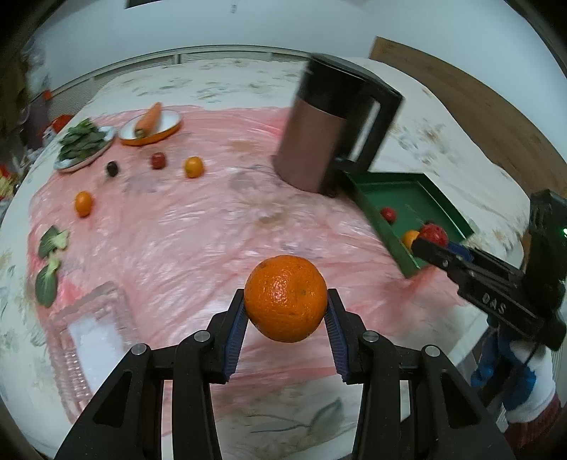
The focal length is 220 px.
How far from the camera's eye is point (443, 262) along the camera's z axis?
0.142 metres

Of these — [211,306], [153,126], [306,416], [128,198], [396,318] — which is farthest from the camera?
[153,126]

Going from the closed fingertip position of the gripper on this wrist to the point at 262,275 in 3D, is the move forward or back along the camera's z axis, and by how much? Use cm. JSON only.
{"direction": "back", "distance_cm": 3.0}

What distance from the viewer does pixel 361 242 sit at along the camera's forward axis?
31.4cm

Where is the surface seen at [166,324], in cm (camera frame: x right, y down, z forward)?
(-12.7, 9.1, 19.6)

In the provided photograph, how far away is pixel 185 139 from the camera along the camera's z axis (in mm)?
406

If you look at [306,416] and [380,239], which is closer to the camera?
[306,416]

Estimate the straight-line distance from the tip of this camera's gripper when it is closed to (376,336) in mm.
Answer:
67

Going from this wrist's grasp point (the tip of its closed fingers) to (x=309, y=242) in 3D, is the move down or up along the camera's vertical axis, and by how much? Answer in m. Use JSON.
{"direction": "up", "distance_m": 0.030}

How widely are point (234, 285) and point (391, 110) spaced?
0.289m

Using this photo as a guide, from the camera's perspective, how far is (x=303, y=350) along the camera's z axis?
0.665 feet

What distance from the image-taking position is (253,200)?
32.8cm

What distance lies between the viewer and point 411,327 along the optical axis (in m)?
0.233

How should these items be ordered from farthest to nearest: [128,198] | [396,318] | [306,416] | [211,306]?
[128,198]
[396,318]
[211,306]
[306,416]

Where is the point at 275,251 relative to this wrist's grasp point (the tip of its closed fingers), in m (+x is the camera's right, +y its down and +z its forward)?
(-0.012, -0.019, 0.148)

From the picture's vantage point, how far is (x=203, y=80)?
2.311ft

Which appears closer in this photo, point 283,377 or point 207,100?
point 283,377

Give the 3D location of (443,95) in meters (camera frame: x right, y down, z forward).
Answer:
(0.995, -0.905, 0.857)

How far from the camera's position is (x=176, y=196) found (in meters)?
0.307

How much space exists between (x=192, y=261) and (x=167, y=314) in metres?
0.072

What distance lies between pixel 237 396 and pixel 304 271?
0.156 metres

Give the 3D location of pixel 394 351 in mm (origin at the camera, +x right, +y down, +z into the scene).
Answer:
(40, 41, 65)

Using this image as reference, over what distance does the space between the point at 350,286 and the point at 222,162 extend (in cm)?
30.5

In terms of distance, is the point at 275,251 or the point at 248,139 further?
the point at 248,139

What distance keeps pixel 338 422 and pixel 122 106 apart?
3.170ft

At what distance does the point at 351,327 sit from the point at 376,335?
0.012 meters

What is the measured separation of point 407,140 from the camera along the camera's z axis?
2.100 ft
